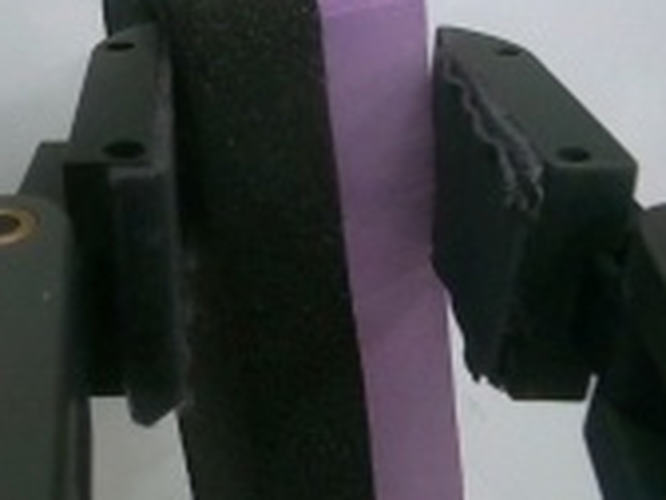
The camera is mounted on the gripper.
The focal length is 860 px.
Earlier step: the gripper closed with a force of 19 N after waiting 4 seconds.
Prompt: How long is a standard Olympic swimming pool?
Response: 50 metres

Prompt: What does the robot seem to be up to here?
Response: Grasping an object

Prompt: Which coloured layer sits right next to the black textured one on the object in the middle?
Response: A purple layer is right next to the black textured one.

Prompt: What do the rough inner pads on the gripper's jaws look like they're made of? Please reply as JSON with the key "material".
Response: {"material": "rubber or foam"}

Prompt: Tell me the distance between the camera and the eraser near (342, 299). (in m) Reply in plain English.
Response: Roughly 0.114 m from the viewpoint.

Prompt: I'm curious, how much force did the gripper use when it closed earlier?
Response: The gripper closed with a force of 19 N.

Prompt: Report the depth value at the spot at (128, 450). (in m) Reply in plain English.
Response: Depth: 0.187 m.

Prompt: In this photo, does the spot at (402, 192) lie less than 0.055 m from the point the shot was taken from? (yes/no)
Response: no

